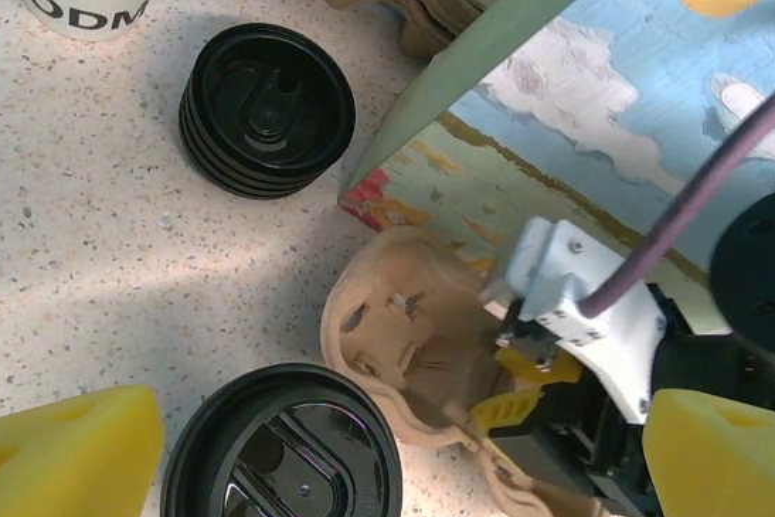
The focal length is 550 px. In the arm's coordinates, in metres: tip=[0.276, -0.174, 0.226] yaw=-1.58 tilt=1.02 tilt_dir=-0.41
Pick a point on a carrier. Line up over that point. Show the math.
Carrier: at (408, 327)
Spot straight below the gripper: (219, 437)
Gap right in the picture ≈ 0.135 m
Gap up in the picture ≈ 0.072 m
Picture right, in the arm's axes = (cos(yaw), sin(yaw)) = (cos(-1.58), sin(-1.58)) = (-0.009, -1.000)
Picture up, in the arm's axes = (-sin(yaw), cos(yaw)) = (1.000, -0.009)
Move = gap right · picture right + gap up · picture up = 0.135 · (-0.009, -1.000) + 0.072 · (1.000, -0.009) = (0.071, -0.136) m
Goal = tip + move = (0.276, -0.174) + (0.071, -0.136) = (0.347, -0.310) m
Length of the move = √(0.071² + (-0.136)²) = 0.153 m
Lined up already (within 0.02 m)? 0.153 ≥ 0.02, so no
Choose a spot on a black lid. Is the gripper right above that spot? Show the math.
Black lid: at (282, 476)
Spot straight below the gripper: (219, 437)
Gap right in the picture ≈ 0.023 m
Gap up in the picture ≈ -0.012 m
Picture right, in the arm's axes = (cos(yaw), sin(yaw)) = (cos(-1.58), sin(-1.58)) = (-0.009, -1.000)
Picture up, in the arm's axes = (-sin(yaw), cos(yaw)) = (1.000, -0.009)
Move = gap right · picture right + gap up · picture up = 0.023 · (-0.009, -1.000) + (-0.012) · (1.000, -0.009) = (-0.012, -0.023) m
Goal = tip + move = (0.276, -0.174) + (-0.012, -0.023) = (0.264, -0.197) m
Length of the move = √((-0.012)² + (-0.023)²) = 0.026 m
Lined up (within 0.02 m)? 0.026 ≥ 0.02, so no
